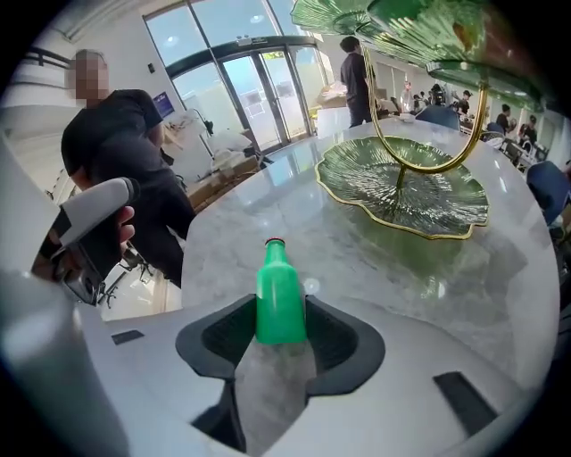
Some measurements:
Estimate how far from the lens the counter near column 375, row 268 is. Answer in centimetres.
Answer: 10.6 centimeters
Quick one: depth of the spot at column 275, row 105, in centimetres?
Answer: 226.8 centimeters
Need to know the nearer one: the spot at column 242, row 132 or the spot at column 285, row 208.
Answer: the spot at column 285, row 208
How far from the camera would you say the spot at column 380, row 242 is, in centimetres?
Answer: 12.0 centimeters
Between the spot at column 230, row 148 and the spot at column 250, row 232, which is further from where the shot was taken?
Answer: the spot at column 230, row 148
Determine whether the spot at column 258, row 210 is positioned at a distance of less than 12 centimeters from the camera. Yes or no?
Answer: no
